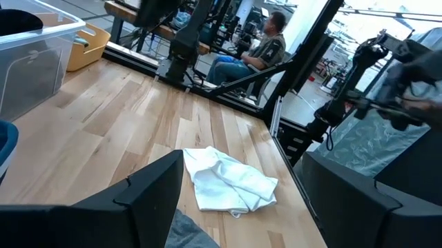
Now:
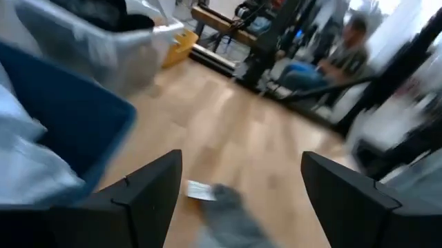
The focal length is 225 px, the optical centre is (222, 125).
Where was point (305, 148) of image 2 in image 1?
[235, 139]
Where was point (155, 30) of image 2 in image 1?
[46, 30]
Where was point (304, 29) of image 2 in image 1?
[226, 22]
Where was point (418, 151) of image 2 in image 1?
[326, 126]
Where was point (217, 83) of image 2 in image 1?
[138, 83]
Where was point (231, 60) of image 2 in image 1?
[155, 58]
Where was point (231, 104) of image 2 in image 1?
[156, 103]
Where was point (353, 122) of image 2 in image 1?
[274, 108]
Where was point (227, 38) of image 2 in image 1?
[150, 34]
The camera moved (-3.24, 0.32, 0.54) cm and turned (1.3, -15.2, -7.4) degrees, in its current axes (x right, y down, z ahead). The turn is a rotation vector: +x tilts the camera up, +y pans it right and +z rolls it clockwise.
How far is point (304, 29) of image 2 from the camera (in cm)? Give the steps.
In image 1: (226, 22)
Lens distortion: small
Corrected for the turn = (226, 22) rotated by (-1.3, 15.2, 7.4) degrees = (301, 29)
Disparity in x = 301 - 304 = -3 px, too small to triangulate
Depth by eye ~ 258.8 cm
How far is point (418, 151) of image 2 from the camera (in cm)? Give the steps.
In image 1: (326, 126)
Lens distortion: small
Corrected for the turn = (326, 126) rotated by (-1.3, 15.2, 7.4) degrees = (409, 152)
Disparity in x = 409 - 418 = -9 px, too small to triangulate
Depth by eye ~ 76.5 cm
